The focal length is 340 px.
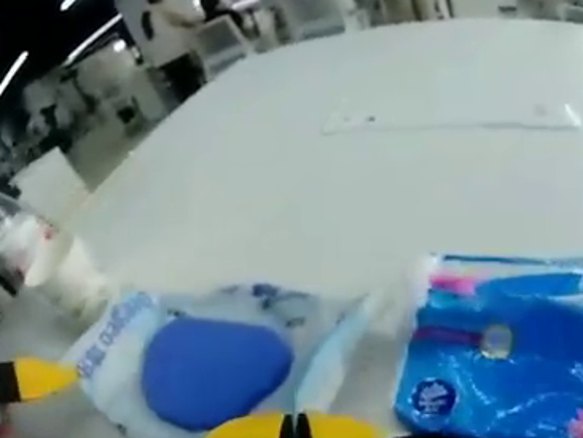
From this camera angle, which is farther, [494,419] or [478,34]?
[478,34]

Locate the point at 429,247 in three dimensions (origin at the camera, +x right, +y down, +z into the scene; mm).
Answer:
(90, 18, 208)

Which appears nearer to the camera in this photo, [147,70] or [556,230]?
[556,230]

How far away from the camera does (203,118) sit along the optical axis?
613 millimetres

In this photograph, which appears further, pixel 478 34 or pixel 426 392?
pixel 478 34

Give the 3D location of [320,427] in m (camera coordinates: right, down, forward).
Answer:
(0.009, 0.060, 0.084)

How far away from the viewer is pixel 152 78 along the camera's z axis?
10.907ft

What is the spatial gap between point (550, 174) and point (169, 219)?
376 millimetres

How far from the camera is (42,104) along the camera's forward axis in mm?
3265

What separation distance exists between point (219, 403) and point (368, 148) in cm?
26.1

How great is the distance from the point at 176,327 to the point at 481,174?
260mm

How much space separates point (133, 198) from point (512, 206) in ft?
1.51

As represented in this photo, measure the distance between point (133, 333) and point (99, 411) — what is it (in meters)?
0.07

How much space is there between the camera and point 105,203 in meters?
0.49

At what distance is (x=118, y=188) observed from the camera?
512 mm

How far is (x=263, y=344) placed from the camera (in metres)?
0.18

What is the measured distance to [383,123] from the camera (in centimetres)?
35.2

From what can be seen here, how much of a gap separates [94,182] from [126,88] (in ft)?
4.44

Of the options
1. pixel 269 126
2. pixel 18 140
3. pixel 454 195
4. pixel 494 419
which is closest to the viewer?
pixel 494 419

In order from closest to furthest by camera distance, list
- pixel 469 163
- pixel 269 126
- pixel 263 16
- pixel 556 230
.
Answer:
pixel 556 230, pixel 469 163, pixel 269 126, pixel 263 16

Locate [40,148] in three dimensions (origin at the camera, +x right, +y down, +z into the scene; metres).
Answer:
(-3.174, -0.981, 3.372)

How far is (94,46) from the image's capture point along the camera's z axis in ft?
10.83

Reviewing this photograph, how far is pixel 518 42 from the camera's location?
454 millimetres
